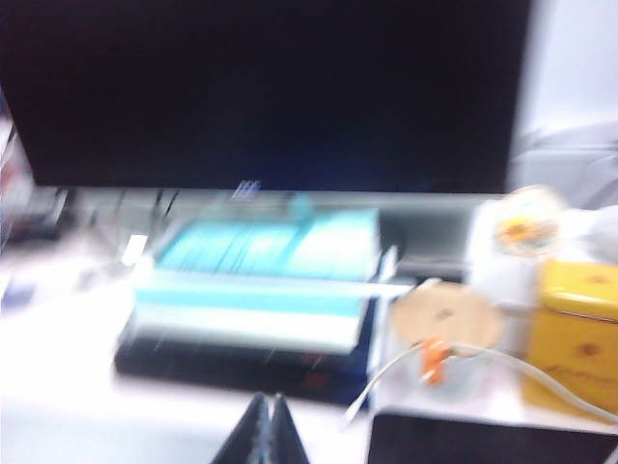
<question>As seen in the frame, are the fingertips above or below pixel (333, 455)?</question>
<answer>above</answer>
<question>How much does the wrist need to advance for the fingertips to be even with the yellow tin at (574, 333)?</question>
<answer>215 mm</answer>
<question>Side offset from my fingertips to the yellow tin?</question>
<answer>right 224 mm</answer>
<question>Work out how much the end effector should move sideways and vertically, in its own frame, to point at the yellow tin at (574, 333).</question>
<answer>right 224 mm, down 187 mm</answer>
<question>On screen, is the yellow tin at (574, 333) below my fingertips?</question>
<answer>no</answer>
